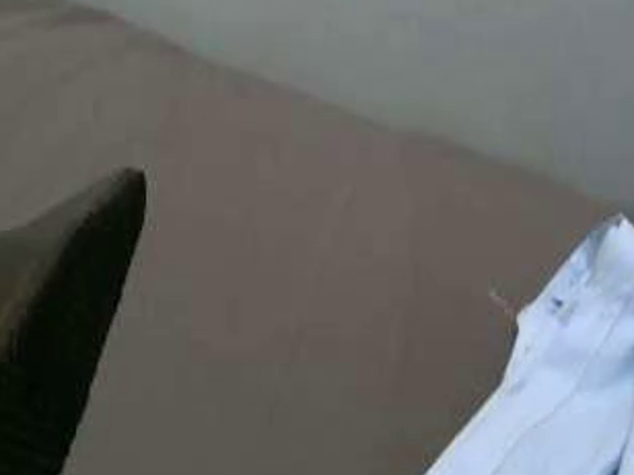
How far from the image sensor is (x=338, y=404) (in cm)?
41.2

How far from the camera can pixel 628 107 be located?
2.348 ft

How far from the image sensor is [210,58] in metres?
0.810

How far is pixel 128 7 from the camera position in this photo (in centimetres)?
81.7

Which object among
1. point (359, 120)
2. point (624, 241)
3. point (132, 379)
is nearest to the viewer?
point (132, 379)

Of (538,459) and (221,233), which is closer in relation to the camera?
(538,459)

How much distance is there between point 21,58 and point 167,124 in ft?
0.494

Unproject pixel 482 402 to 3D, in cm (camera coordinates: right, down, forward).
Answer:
(10.7, 8.0, 43.4)

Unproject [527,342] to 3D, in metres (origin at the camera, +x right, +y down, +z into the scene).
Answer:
(0.148, 0.055, 0.466)

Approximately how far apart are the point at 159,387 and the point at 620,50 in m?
0.558

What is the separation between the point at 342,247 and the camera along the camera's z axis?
20.72 inches

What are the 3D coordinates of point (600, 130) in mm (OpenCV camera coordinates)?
(315, -89, 730)

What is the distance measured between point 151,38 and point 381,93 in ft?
0.880

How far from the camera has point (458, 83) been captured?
29.53 inches

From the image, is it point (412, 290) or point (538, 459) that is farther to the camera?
point (412, 290)

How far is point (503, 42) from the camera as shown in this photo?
0.725 meters

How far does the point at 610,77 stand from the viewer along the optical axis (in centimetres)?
71.0

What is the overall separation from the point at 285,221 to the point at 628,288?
0.256m

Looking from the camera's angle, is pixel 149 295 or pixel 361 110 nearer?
pixel 149 295

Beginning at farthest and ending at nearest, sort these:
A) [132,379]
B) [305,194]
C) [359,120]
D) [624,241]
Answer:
1. [359,120]
2. [305,194]
3. [624,241]
4. [132,379]

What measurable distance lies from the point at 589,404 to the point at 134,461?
0.266 m

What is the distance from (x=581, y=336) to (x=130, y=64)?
0.480 metres

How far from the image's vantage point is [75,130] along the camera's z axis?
565 mm
